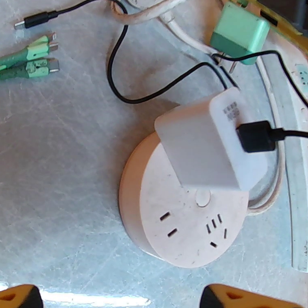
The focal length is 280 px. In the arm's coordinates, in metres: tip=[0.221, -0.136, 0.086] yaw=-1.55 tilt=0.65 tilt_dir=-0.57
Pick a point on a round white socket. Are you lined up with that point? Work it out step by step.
Round white socket: at (185, 221)
Where the gripper would land, going straight down: (50, 237)
Offset right in the picture: about 0.080 m
Offset up in the picture: about 0.008 m
Picture right, in the arm's axes = (cos(yaw), sin(yaw)) = (cos(-1.55), sin(-1.55)) = (0.021, -1.000)
Picture up, in the arm's axes = (-sin(yaw), cos(yaw)) = (1.000, 0.021)
Move = offset right * picture right + offset up * picture up = 0.080 * (0.021, -1.000) + 0.008 * (1.000, 0.021) = (0.010, -0.080) m
New position = tip + move = (0.221, -0.136) + (0.010, -0.080) = (0.231, -0.216) m
Length of the move = sqrt(0.010^2 + (-0.080)^2) = 0.081 m
Lined up (within 0.02 m)? 0.081 >= 0.02, so no
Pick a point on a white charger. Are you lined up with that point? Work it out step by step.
White charger: at (210, 148)
Where the gripper would land, going straight down: (50, 237)
Offset right in the picture: about 0.062 m
Offset up in the picture: about 0.052 m
Picture right, in the arm's axes = (cos(yaw), sin(yaw)) = (cos(-1.55), sin(-1.55)) = (0.021, -1.000)
Picture up, in the arm's axes = (-sin(yaw), cos(yaw)) = (1.000, 0.021)
Move = offset right * picture right + offset up * picture up = 0.062 * (0.021, -1.000) + 0.052 * (1.000, 0.021) = (0.053, -0.061) m
New position = tip + move = (0.221, -0.136) + (0.053, -0.061) = (0.274, -0.197) m
Length of the move = sqrt(0.053^2 + (-0.061)^2) = 0.081 m
Lined up (within 0.02 m)? 0.081 >= 0.02, so no
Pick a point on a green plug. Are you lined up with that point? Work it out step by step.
Green plug: at (239, 35)
Where the gripper would land, going straight down: (50, 237)
Offset right in the picture: about 0.135 m
Offset up in the picture: about 0.150 m
Picture right, in the arm's axes = (cos(yaw), sin(yaw)) = (cos(-1.55), sin(-1.55)) = (0.021, -1.000)
Picture up, in the arm's axes = (-sin(yaw), cos(yaw)) = (1.000, 0.021)
Move = offset right * picture right + offset up * picture up = 0.135 * (0.021, -1.000) + 0.150 * (1.000, 0.021) = (0.153, -0.132) m
New position = tip + move = (0.221, -0.136) + (0.153, -0.132) = (0.374, -0.268) m
Length of the move = sqrt(0.153^2 + (-0.132)^2) = 0.202 m
Lined up (within 0.02 m)? 0.202 >= 0.02, so no
